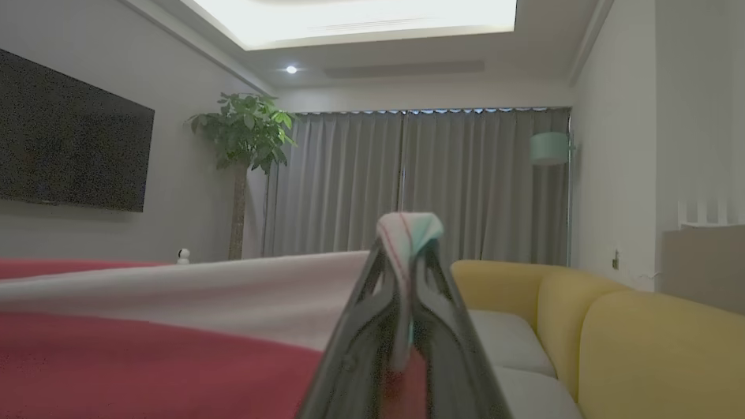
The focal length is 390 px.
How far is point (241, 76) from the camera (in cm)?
361.9
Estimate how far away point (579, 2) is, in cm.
249.0
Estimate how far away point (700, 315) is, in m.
0.789
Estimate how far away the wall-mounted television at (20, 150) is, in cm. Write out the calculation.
Actual span ~ 71.5 cm
Edges: (15, 200), (32, 61)
Span in the image = sqrt((32 - 15)**2 + (200 - 61)**2) = 140 px
Distance from the camera = focal length * actual span / span in the image = 390 * 71.5 / 140 = 199.2 cm
